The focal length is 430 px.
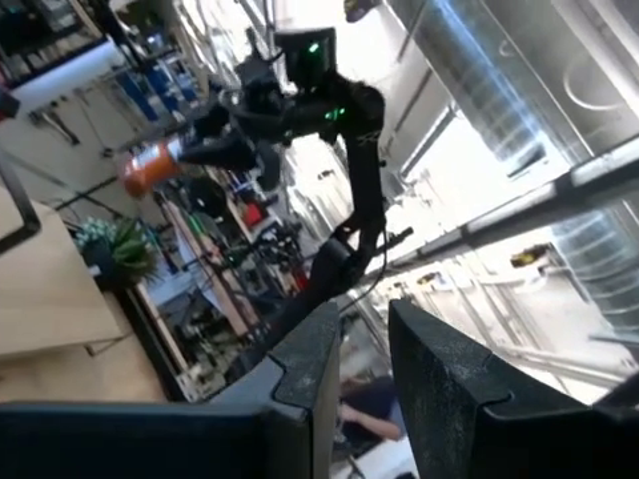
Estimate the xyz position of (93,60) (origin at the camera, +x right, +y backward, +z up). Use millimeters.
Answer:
(-1258, -2387, 997)

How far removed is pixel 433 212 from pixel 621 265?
1583 mm

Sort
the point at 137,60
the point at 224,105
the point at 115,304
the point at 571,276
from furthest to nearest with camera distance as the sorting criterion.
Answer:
1. the point at 137,60
2. the point at 571,276
3. the point at 115,304
4. the point at 224,105

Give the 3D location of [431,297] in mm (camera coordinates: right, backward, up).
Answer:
(941, -3613, -486)

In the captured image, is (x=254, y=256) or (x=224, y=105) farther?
(x=254, y=256)

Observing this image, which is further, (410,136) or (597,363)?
(410,136)

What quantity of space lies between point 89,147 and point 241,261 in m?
2.50

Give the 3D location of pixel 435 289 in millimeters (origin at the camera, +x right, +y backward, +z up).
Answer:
(965, -3577, -414)

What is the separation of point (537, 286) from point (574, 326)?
12.44 inches

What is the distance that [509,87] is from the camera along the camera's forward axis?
2029 millimetres

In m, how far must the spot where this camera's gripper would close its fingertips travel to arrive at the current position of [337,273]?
0.59

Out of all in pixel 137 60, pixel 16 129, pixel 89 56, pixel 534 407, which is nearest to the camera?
pixel 534 407

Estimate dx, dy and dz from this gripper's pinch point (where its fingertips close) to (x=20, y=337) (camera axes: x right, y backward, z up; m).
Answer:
(-0.264, -0.252, -0.063)

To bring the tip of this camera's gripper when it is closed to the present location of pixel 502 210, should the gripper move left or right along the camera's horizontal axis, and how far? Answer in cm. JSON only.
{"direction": "right", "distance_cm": 92.2}

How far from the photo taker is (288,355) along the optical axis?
0.240ft

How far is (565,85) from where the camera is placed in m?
1.90

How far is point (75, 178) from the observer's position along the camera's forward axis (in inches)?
131.54

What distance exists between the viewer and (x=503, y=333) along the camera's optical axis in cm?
308.5

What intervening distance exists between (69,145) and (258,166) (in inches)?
151.45

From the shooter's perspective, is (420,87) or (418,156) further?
(418,156)

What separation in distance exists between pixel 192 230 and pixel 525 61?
1.81m

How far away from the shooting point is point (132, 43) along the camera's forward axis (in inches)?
145.56

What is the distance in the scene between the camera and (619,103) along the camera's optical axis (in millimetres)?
1719

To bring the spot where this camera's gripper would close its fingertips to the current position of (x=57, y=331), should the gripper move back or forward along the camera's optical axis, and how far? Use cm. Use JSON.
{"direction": "forward", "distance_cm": 31.1}

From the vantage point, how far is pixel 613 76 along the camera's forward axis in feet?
5.27

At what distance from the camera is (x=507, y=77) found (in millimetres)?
2011

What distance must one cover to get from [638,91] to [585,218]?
593 millimetres
